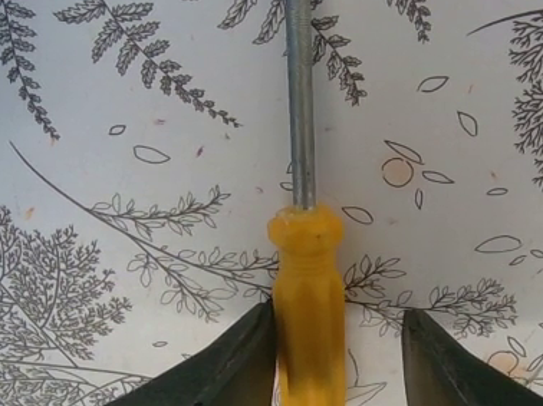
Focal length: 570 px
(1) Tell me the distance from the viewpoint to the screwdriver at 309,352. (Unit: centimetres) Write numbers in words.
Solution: Thirteen centimetres
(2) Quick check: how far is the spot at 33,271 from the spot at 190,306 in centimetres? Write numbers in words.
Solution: Four centimetres
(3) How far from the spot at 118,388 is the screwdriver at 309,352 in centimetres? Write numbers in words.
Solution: Six centimetres
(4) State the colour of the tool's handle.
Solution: The handle is yellow-orange.
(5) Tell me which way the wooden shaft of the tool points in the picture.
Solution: Towards the top, but it's metal, not wooden.
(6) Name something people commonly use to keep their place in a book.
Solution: A bookmark.
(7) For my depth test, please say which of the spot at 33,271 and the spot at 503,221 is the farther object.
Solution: The spot at 33,271
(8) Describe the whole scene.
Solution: A screwdriver lies on a pale surface decorated with line drawings of leafy branches and loose leaves. Its handle is towards the bottom of the view, between two dark gripper fingers, and its shaft runs up out of the top of the frame.
